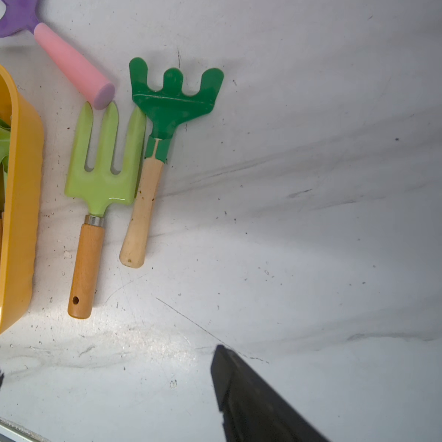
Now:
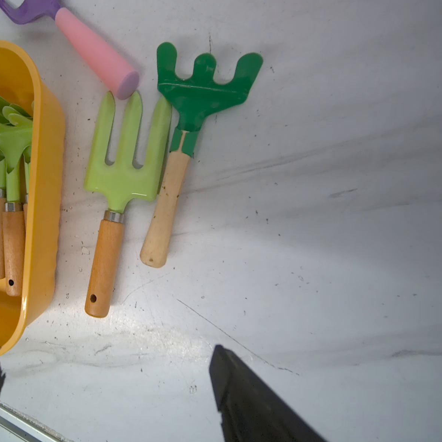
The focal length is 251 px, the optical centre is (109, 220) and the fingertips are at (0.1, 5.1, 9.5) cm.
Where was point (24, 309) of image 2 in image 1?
out of view
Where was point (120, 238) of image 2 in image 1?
[100, 241]
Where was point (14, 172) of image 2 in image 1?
out of view
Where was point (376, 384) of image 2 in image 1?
[335, 367]
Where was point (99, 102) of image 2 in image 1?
[78, 112]
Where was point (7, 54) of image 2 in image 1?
out of view
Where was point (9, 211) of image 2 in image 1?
out of view
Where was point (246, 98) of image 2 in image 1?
[212, 108]
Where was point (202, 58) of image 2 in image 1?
[170, 72]
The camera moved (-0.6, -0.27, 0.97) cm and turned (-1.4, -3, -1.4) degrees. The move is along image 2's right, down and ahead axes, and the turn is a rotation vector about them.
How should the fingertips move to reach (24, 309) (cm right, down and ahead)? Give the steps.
In image 1: out of view, so can't triangulate
Depth ≈ 18.8 cm
Right of the camera ≈ -6.4 cm
Down from the camera ≈ 6.2 cm
From the fingertips = (right, down, depth) - fingertips = (-6.4, 6.2, 18.8) - (0.1, 5.1, 9.5) = (-6.5, 1.1, 9.3) cm
Between the fingers? no
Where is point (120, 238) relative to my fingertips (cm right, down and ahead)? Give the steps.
In image 1: (100, 241)
Lens distortion: small
With the camera's turn undone = (100, 241) rotated by (1.4, 3, 1.4) degrees = (113, 235)
Parallax in x = 113 - 120 = -7 px, too small to triangulate
Depth ≈ 22.1 cm
Right of the camera ≈ 1.0 cm
Down from the camera ≈ 1.4 cm
From the fingertips = (right, down, depth) - fingertips = (1.0, 1.4, 22.1) - (0.1, 5.1, 9.5) = (0.9, -3.7, 12.6) cm
Between the fingers? no
